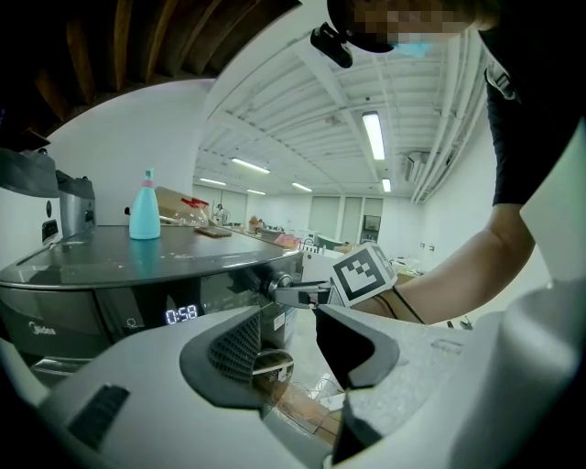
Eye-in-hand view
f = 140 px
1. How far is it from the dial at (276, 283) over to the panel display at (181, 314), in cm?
16.7
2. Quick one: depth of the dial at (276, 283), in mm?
258
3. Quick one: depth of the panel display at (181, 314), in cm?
13.3
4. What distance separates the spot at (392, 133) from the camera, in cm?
154.8
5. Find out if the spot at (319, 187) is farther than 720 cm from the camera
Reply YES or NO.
NO
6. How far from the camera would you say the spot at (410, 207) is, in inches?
164.5
